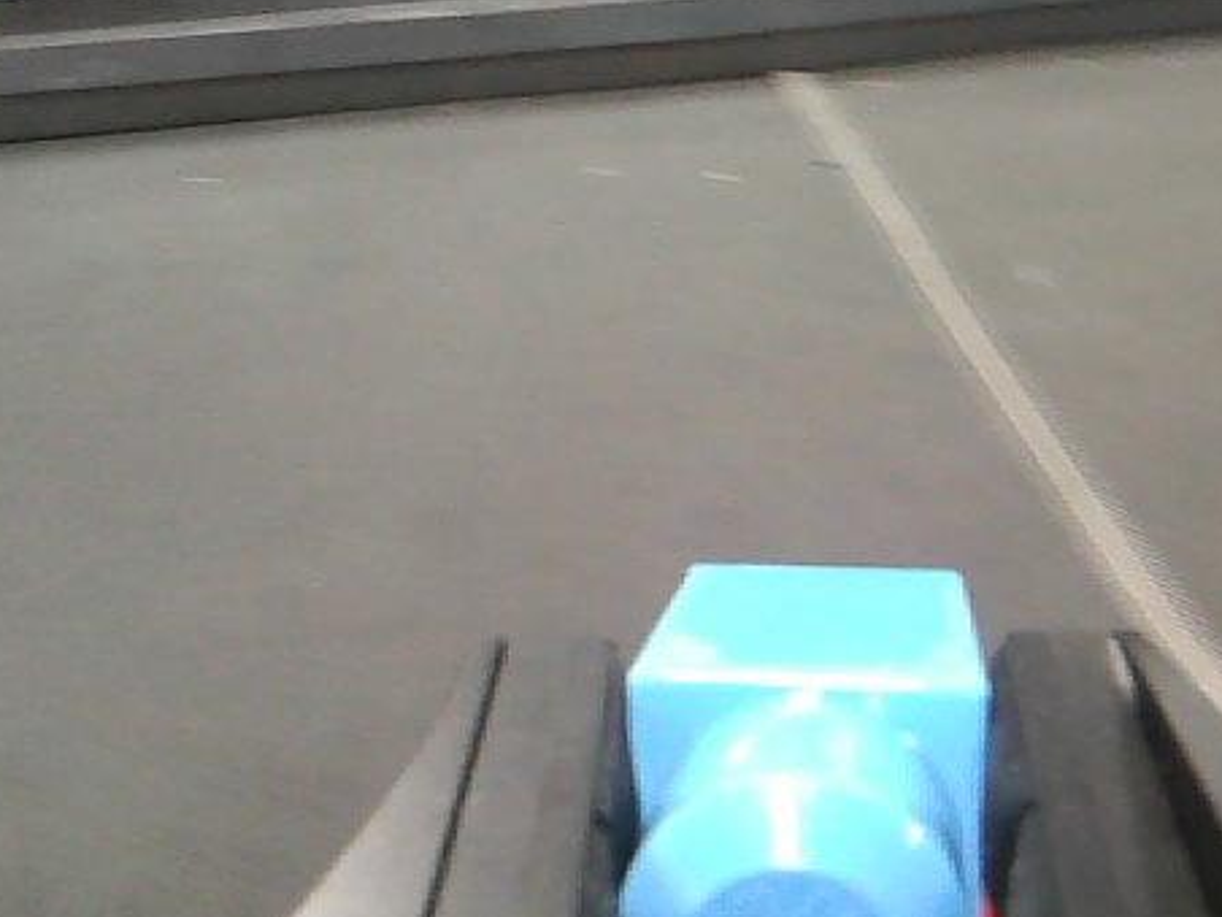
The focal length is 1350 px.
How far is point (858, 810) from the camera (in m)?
0.10
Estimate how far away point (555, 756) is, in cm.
9.3
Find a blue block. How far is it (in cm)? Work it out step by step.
Position in the image: (807, 699)
Edge pixels: (639, 793), (980, 802)
Size in the image = sqrt((980 - 639)^2 + (802 - 793)^2) = 341 px
True size: about 2.6 cm
Distance from the camera = focal length * true size / size in the image = 1350 * 2.6 / 341 = 10.3 cm
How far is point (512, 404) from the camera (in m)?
0.78
